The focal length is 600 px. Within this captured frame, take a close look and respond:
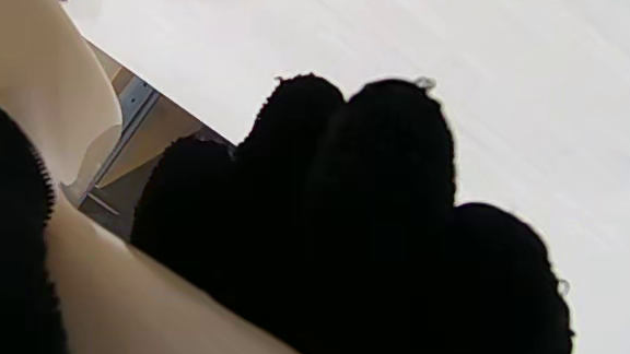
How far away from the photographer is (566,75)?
244 millimetres

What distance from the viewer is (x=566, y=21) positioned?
0.216 m

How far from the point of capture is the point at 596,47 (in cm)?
22.1

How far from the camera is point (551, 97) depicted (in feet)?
0.860

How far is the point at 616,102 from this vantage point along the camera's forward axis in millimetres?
242

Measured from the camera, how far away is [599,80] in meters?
0.236
